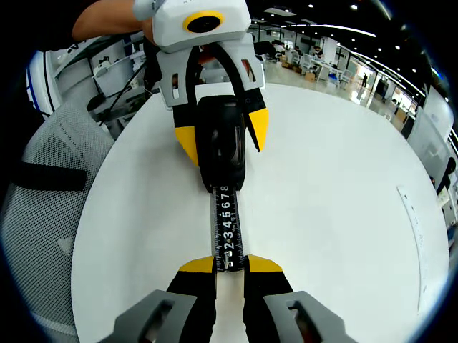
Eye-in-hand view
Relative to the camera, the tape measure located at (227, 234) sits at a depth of 13cm.
